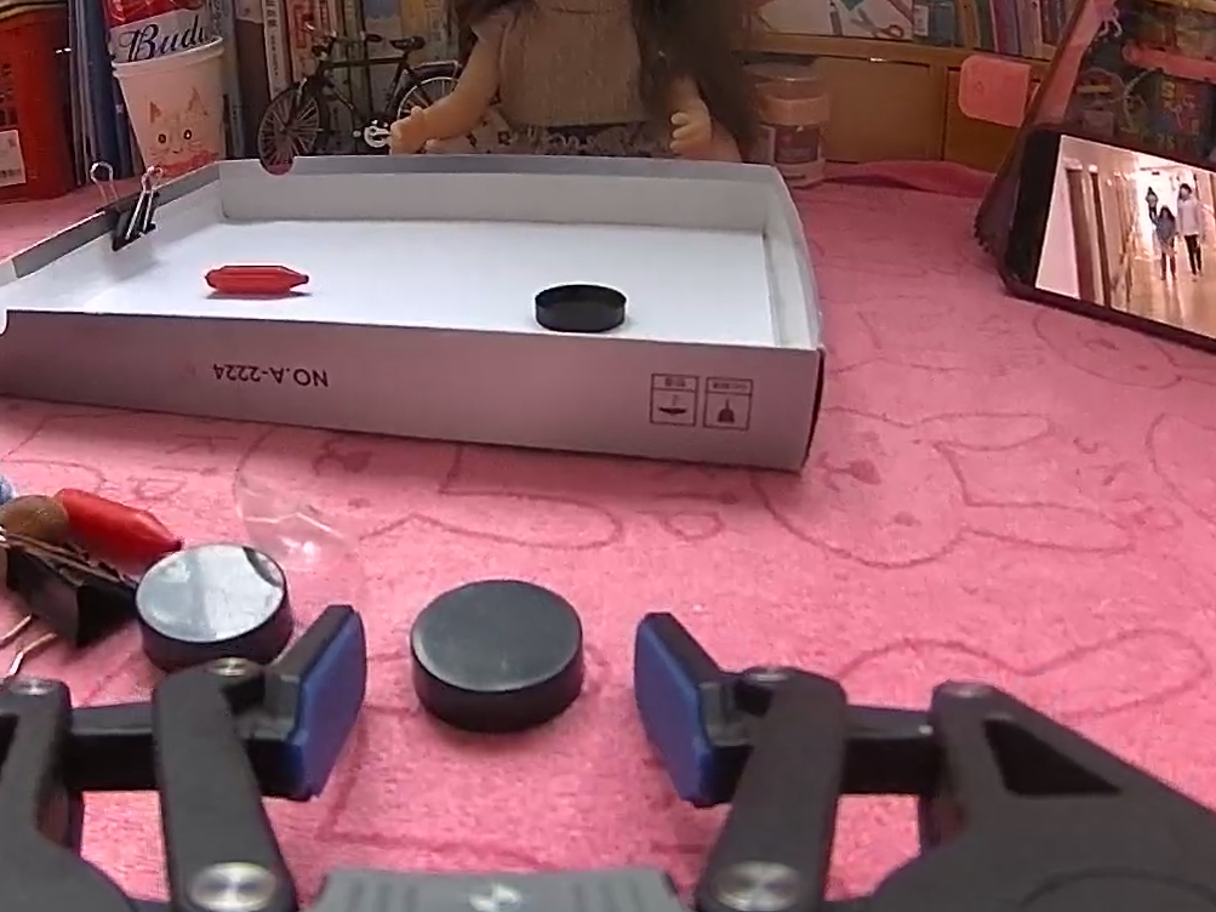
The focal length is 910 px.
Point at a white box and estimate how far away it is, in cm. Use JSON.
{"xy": [390, 399], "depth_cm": 25.2}
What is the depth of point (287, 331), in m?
0.249
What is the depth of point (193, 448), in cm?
25.8
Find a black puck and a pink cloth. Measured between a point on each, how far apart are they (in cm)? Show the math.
Black puck: pixel (496, 654), depth ~ 16.6 cm
Pink cloth: pixel (997, 611), depth ~ 17.9 cm
Offset in the image plane ~ 11.3 cm
Depth offset = 17.9 - 16.6 = 1.3 cm
Total distance = sqrt(offset in the image plane**2 + depth offset**2) = sqrt(11.3**2 + 1.3**2) = 11.4 cm
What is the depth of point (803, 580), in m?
0.195
